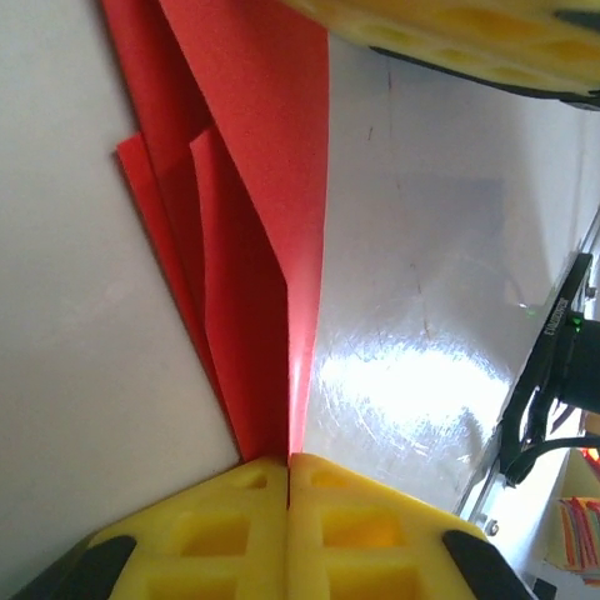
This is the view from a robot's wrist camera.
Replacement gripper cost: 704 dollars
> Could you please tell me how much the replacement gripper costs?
704 dollars
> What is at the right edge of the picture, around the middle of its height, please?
It is a black device with a cable and a small green light, mounted on a black bracket.
> Q: in the gripper's own frame, how should the end effector translate to align with the paper near [256, 214]? [centimetres]
left: 0.5cm / up: 5.2cm
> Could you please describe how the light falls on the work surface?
A bright, glaring reflection shines off the surface on the right side of the picture.
> How far away does the paper near [256, 214] sit from the point where this was shot? [centimetres]
7.3cm
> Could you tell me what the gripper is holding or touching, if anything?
A folded red sheet, likely paper
